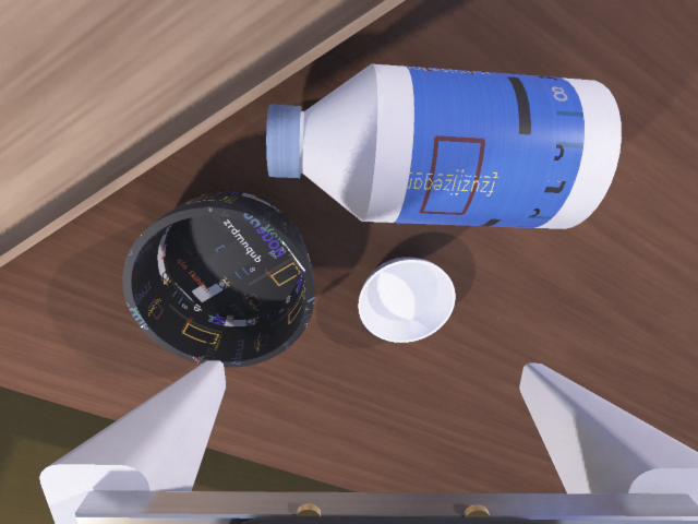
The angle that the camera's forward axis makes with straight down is 28°.
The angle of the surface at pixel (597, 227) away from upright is 90°.
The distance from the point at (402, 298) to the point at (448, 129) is 12.5 centimeters.
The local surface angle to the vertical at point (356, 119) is 43°.
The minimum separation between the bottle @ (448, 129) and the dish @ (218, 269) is 1.9 centimeters.
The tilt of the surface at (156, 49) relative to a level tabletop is 0°.
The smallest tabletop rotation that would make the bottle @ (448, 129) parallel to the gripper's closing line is 3°.
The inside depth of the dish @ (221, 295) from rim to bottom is 3.7 centimeters.
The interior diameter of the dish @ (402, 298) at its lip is 5.4 centimeters.
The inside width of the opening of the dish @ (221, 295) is 8.4 centimeters.
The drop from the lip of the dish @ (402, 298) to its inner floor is 1.4 centimeters.
